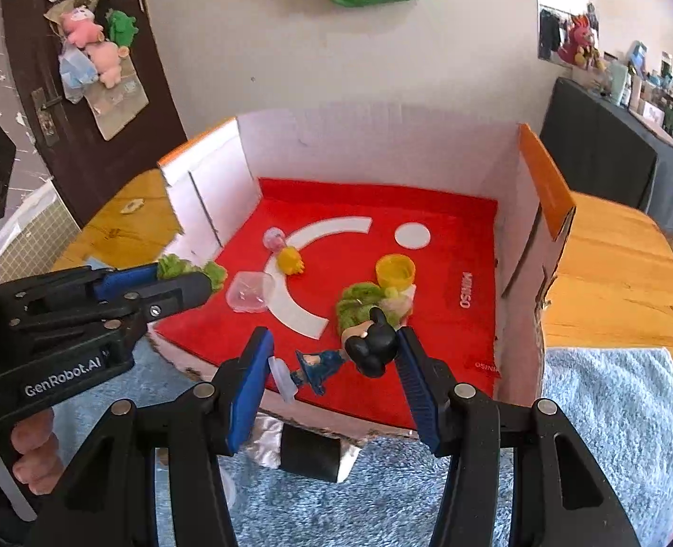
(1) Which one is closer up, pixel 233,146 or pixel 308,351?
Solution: I'd say pixel 308,351.
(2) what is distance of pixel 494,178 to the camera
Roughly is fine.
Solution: It's 9 inches away.
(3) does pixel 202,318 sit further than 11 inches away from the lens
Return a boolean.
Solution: false
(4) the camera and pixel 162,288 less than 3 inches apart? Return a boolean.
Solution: false
